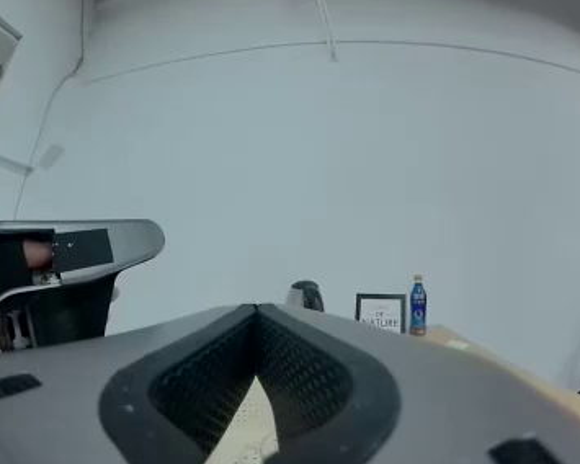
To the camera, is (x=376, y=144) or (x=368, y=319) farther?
(x=376, y=144)

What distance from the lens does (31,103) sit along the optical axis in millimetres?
902

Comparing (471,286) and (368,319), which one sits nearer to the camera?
(368,319)

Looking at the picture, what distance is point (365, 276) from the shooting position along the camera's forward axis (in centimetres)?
103.2

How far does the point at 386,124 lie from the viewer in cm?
105.6

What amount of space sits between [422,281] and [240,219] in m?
0.813

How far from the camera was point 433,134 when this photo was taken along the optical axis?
3.430 ft

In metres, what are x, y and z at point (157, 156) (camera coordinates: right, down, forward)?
(-0.668, -0.373, 1.093)

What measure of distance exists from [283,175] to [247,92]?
481mm

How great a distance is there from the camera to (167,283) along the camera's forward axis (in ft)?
3.497

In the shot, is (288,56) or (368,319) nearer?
(368,319)

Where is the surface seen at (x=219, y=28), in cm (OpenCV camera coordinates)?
(-38.4, -119.1, 111.1)

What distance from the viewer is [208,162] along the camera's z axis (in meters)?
1.080

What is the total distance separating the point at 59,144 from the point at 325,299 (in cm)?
178.5

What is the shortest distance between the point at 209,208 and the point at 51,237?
1025mm

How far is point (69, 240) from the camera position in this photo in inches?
3.54

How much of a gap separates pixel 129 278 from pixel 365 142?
1.295m

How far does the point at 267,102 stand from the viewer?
1081 millimetres

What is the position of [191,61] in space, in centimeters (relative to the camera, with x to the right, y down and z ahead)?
(-53.7, -95.8, 111.1)

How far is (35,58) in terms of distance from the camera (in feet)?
2.679

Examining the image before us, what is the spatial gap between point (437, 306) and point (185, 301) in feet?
3.595
